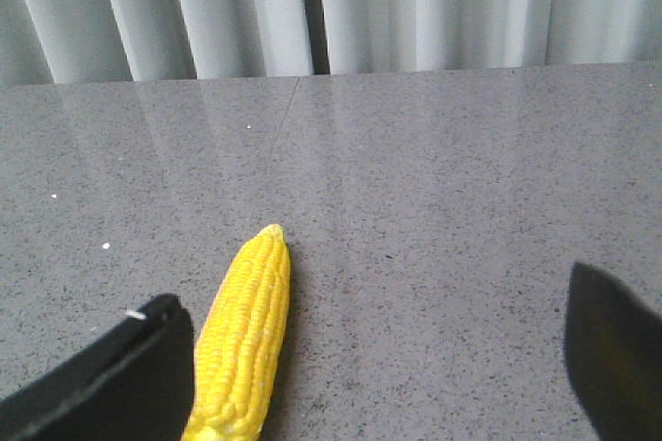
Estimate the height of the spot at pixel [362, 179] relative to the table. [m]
It's 0.000 metres up.
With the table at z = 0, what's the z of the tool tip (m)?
The tips are 0.204 metres up.
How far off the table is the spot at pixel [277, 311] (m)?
Its height is 0.035 metres.
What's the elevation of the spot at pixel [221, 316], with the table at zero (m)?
It's 0.048 metres up.
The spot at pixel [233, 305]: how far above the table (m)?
Its height is 0.048 metres.
